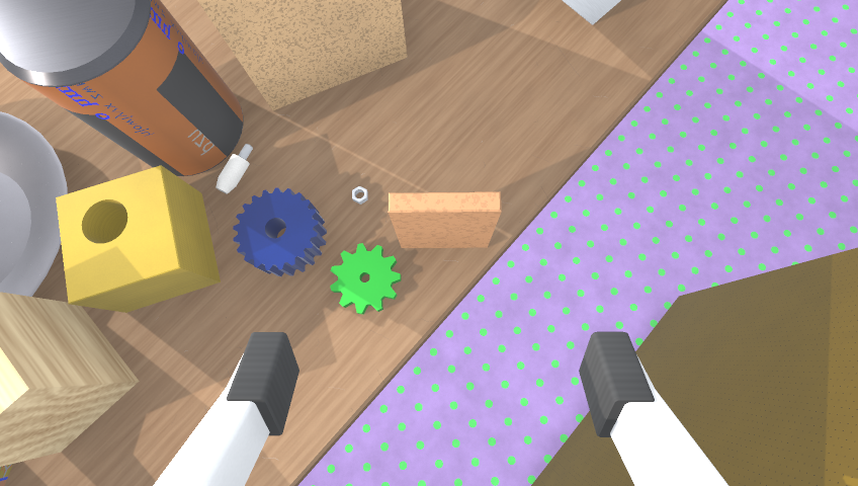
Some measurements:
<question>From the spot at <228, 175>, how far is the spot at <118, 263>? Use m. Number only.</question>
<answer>0.082</answer>
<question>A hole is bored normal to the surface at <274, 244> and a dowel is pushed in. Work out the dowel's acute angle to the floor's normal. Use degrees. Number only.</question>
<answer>0</answer>
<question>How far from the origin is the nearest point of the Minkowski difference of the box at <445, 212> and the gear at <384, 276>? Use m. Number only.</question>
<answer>0.008</answer>
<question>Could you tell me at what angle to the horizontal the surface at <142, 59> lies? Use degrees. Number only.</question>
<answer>90</answer>
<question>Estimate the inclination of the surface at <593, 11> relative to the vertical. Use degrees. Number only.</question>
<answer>0</answer>
